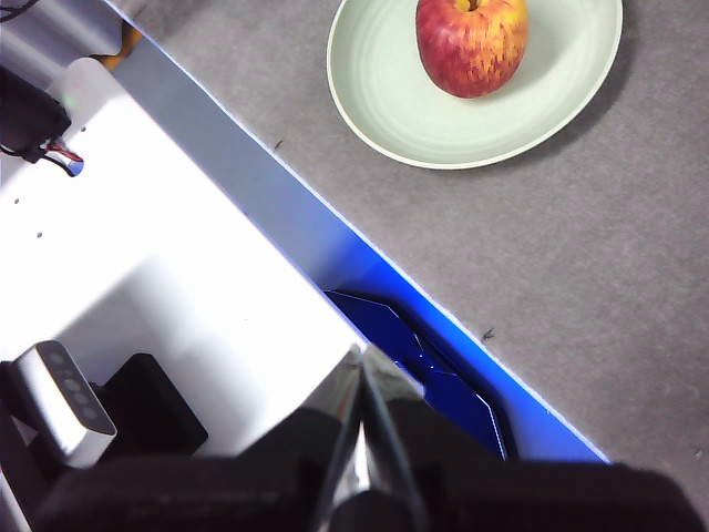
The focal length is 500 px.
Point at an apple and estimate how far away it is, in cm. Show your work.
Location: (471, 44)
Edges: (418, 49), (524, 49)
Apparent size = 524 - 418 = 106 px
True size ~ 6.5 cm
Depth = focal length * true size / apparent size = 500 * 6.5 / 106 = 30.7 cm
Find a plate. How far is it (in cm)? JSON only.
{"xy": [387, 101], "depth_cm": 37.7}
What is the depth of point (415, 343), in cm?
100.3
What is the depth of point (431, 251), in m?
0.342
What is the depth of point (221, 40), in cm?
43.9
